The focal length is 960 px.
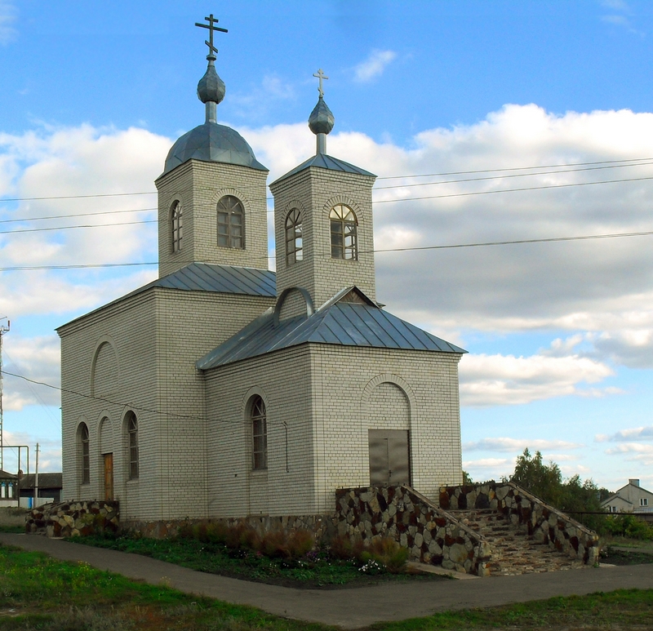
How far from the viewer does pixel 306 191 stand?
23406 millimetres

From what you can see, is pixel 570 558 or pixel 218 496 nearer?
pixel 570 558

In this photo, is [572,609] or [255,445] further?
[255,445]

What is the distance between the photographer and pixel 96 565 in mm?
17969

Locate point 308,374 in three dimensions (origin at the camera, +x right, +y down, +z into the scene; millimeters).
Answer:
(-388, 1243, 20312)

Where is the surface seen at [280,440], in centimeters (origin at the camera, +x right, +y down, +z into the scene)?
(-101, 275, 2111)

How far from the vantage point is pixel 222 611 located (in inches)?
484

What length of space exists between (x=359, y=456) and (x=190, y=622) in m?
9.28

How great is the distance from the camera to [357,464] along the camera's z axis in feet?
67.7

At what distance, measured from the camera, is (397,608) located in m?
12.8

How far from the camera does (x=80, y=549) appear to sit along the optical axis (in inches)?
835

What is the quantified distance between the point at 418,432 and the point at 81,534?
361 inches

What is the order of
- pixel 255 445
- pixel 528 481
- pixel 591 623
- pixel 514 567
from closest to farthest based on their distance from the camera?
1. pixel 591 623
2. pixel 514 567
3. pixel 255 445
4. pixel 528 481

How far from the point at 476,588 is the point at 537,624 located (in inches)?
132

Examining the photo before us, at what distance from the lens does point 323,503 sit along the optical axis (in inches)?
788

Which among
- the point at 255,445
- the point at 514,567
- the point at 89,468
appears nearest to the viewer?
the point at 514,567

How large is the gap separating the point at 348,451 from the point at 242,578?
15.8 feet

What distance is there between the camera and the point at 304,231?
2334cm

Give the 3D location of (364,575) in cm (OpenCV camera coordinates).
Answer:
(66, 448, 1658)

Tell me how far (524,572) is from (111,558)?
26.9 feet

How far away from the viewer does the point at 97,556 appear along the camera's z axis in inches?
778

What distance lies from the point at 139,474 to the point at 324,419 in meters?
6.27
